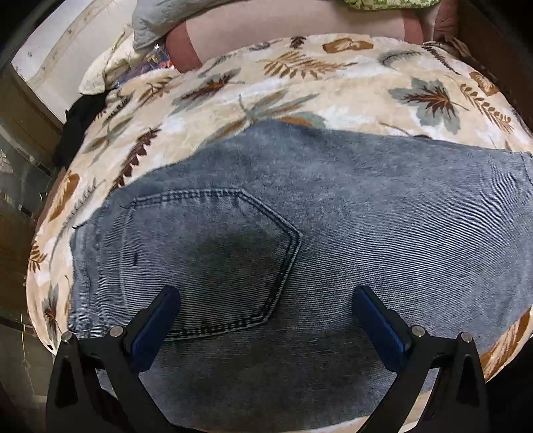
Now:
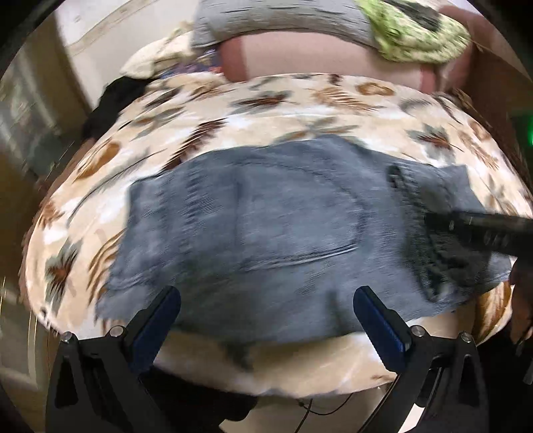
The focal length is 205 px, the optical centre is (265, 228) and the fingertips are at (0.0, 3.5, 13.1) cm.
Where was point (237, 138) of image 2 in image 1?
[167, 149]
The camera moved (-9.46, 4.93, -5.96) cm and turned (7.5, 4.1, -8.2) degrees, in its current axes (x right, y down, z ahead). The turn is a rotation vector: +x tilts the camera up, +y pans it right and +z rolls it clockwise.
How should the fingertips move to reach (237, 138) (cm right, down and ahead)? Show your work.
Match in image 1: (167, 149)
Lens distortion: too large to triangulate
Depth by eye ≈ 31.0 cm
Right of the camera ≈ -4.6 cm
Down from the camera ≈ -14.8 cm
Offset = (right, down, depth) - fingertips = (-4.6, -14.8, 31.0) - (0.0, 3.5, 13.1) = (-4.6, -18.3, 17.9) cm
If I closed now, would that point be between the fingertips? no
